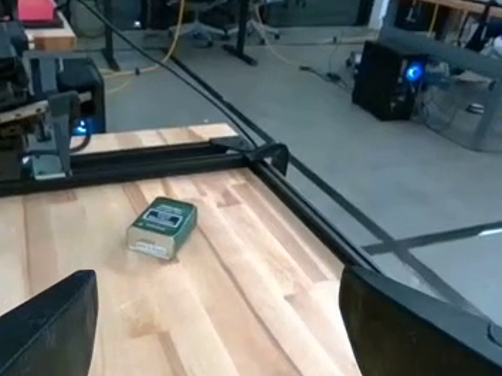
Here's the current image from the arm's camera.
The small green box at pixel (162, 227) has a depth from the camera of 53.7 cm.
The real-world width of the small green box at pixel (162, 227) is close to 6.3 cm.
